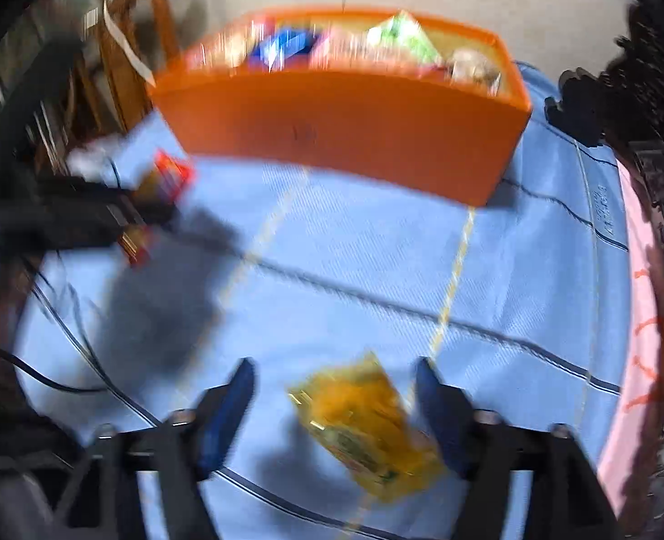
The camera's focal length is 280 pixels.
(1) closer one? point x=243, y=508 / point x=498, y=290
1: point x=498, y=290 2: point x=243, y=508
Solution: 2
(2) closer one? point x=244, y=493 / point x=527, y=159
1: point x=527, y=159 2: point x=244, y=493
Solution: 2
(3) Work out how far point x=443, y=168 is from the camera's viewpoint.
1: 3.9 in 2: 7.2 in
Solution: 2
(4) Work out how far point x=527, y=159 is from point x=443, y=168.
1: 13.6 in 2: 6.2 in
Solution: 2
